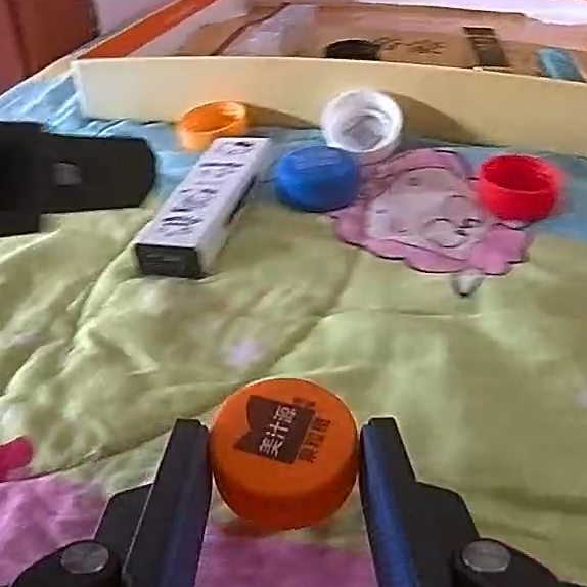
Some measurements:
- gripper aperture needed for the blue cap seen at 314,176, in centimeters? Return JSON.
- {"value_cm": 3.1}
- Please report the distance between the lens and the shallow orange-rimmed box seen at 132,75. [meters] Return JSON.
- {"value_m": 0.288}
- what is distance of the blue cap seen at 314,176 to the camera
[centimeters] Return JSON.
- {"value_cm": 22.1}
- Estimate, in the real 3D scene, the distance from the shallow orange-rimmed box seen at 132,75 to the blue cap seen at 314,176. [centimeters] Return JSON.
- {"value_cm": 12.5}
